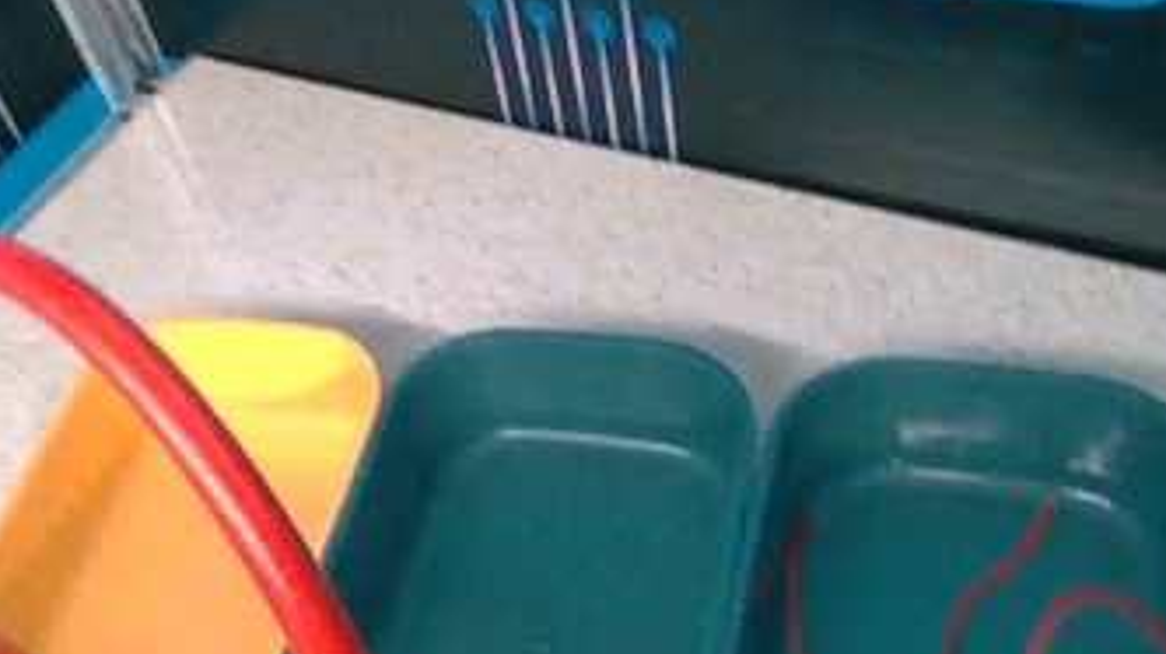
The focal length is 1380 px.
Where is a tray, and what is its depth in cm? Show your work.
Position in the image: (540, 540)
Endpoints: (354, 497), (748, 579)
Apparent size = √((748 − 354)² + (579 − 497)²) = 402 px
Real size ≈ 17.3 cm
Distance from the camera = focal length × real size / apparent size = 1380 × 17.3 / 402 = 59.4 cm
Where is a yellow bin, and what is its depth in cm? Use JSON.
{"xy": [106, 575], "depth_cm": 66.9}
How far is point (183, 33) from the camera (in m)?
0.976
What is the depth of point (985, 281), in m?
0.666
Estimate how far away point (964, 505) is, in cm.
58.2
